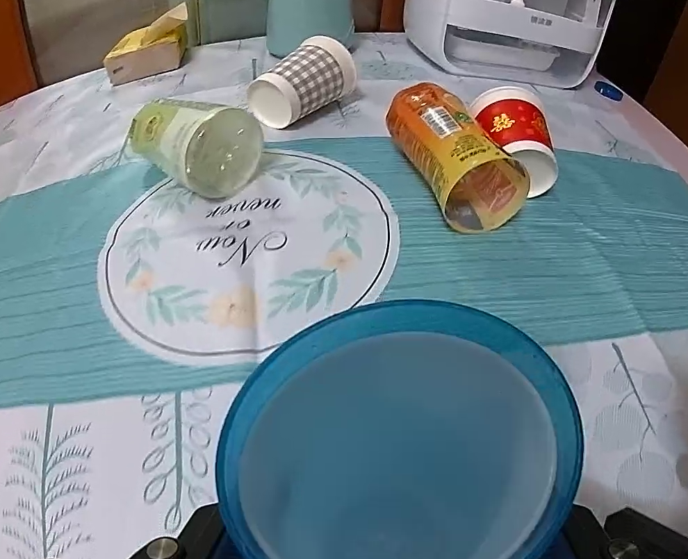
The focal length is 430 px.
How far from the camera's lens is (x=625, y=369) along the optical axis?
0.707 ft

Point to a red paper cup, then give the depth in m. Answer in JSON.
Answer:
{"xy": [519, 136], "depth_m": 0.287}

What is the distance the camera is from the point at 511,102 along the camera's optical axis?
306 millimetres

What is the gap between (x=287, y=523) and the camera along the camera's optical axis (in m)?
0.067

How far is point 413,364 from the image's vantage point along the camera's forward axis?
8.7 centimetres

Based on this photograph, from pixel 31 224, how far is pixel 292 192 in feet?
0.756

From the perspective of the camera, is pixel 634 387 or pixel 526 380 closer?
pixel 526 380

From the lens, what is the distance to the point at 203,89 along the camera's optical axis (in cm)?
44.8

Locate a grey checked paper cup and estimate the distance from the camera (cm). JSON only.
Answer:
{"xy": [303, 80], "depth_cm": 34.5}

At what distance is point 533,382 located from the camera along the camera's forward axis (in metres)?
0.080

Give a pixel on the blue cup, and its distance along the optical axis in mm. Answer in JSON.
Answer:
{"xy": [401, 462], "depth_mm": 76}

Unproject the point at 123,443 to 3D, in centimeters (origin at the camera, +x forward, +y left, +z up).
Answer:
(18.0, 11.1, -7.5)

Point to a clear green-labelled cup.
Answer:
(199, 146)

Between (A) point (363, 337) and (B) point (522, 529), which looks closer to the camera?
(B) point (522, 529)

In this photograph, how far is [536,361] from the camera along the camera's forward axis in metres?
0.081

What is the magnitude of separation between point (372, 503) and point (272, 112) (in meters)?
0.357

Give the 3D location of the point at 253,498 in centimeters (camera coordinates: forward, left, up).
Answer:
(6.8, 1.7, -3.9)

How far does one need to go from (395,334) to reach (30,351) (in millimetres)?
243

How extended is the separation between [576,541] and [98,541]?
0.193 metres

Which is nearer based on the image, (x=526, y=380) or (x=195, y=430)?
(x=526, y=380)

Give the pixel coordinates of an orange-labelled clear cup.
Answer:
[459,157]

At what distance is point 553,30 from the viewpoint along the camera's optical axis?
433mm
